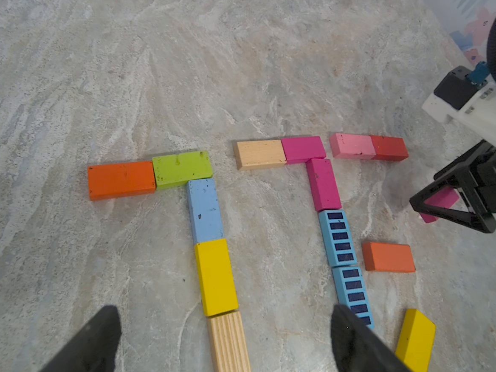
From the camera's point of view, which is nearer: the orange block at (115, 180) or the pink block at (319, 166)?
the orange block

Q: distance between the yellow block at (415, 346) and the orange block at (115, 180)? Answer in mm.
350 mm

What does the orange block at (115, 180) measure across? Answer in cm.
3.1 cm

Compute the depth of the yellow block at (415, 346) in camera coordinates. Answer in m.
0.301 m

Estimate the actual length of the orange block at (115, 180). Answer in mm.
61 mm

